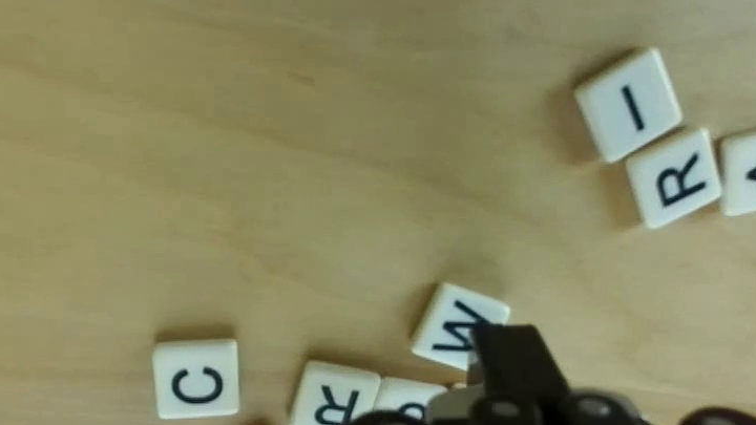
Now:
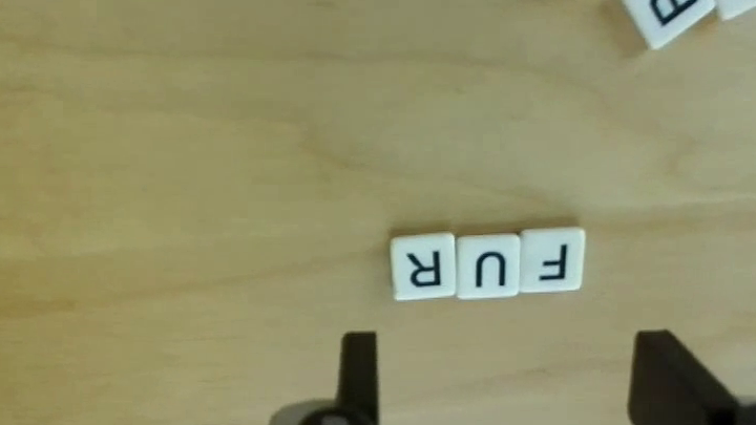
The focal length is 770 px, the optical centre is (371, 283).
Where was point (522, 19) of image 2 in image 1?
[521, 158]
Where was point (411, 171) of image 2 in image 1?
[349, 294]
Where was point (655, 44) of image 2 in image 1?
[651, 223]
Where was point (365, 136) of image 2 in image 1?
[307, 243]
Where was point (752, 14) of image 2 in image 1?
[752, 216]
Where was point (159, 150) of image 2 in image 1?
[35, 198]
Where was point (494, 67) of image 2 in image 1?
[475, 202]
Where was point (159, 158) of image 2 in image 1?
[32, 208]
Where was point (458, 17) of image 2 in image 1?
[452, 136]
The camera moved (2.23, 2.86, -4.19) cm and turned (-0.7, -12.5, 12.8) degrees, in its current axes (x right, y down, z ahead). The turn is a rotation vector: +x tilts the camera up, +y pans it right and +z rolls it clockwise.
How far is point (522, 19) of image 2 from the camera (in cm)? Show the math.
In image 1: (521, 158)
Lens distortion: small
With the camera's turn undone = (521, 158) rotated by (0.7, 12.5, -12.8) degrees = (669, 88)
Disparity in x = 669 − 522 = 147 px
Pixels from centre = 669 − 371 = 298 px
Depth = (focal length × move right − pixels from centre × move ahead) ÷ disparity = (770 × 2.23 − 298 × (-4.19)) ÷ 147 = (1717.1 − (-1248.62)) ÷ 147 = 2965.72 ÷ 147 = 20.2 cm
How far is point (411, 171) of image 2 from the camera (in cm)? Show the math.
In image 1: (349, 294)
Lens distortion: small
With the camera's turn undone = (349, 294) rotated by (0.7, 12.5, -12.8) degrees = (519, 270)
Disparity in x = 519 − 411 = 108 px
Pixels from centre = 519 − 371 = 148 px
Depth = (focal length × move right − pixels from centre × move ahead) ÷ disparity = (770 × 2.23 − 148 × (-4.19)) ÷ 108 = (1717.1 − (-620.12)) ÷ 108 = 2337.22 ÷ 108 = 21.6 cm
